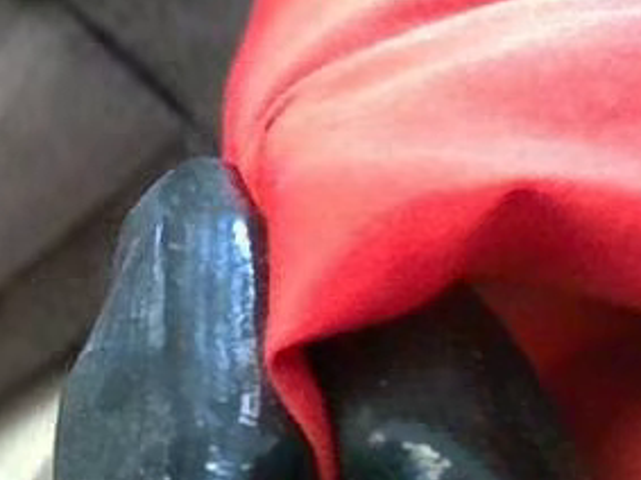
As far as I can tell, the spot at pixel x=132, y=105 is 34.2 inches from the camera.
Of the spot at pixel x=302, y=388 and the spot at pixel x=84, y=146, the lower depth value goes to the spot at pixel x=302, y=388.
The depth of the spot at pixel x=50, y=250 is 37.6 inches.
The estimated distance from the spot at pixel x=132, y=105 to the spot at pixel x=14, y=191 is 5.8 inches.
The spot at pixel x=55, y=5 has a depth from the camera of 32.2 inches.
